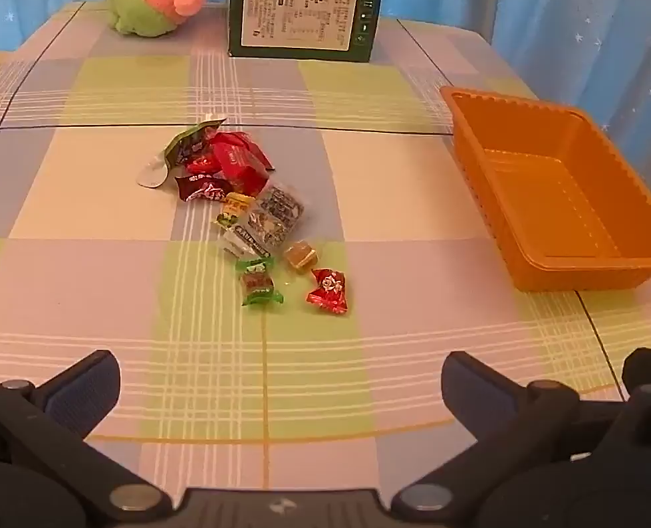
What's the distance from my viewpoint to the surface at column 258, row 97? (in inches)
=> 22.5 inches or so.
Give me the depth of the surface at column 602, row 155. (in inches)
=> Approximately 20.5 inches.
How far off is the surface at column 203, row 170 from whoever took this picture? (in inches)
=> It's about 17.3 inches away.
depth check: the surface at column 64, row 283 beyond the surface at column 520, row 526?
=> yes
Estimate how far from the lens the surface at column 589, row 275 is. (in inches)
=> I'd say 15.7 inches.
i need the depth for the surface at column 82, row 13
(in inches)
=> I'd estimate 28.1 inches.
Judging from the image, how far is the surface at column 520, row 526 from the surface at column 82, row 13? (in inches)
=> roughly 36.4 inches
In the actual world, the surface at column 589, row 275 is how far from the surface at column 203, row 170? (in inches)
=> Looks like 14.3 inches.
